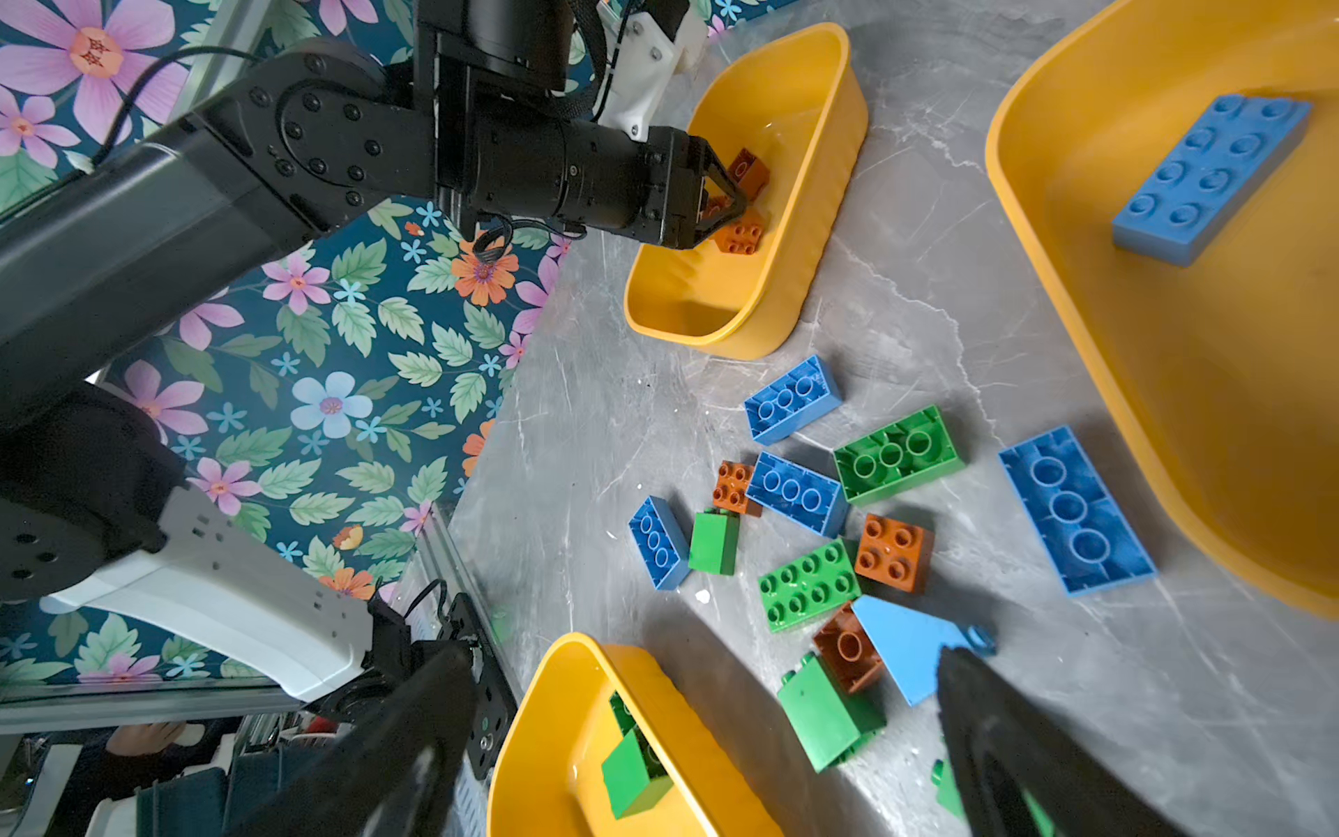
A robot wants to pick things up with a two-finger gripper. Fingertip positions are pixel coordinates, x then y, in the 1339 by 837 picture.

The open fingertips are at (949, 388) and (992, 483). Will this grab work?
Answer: No

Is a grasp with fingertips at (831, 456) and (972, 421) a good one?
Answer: Yes

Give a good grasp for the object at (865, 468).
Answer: [[882, 421], [917, 511]]

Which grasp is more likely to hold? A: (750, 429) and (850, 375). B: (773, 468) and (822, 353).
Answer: A

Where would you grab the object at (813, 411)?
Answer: [[817, 435], [830, 355]]

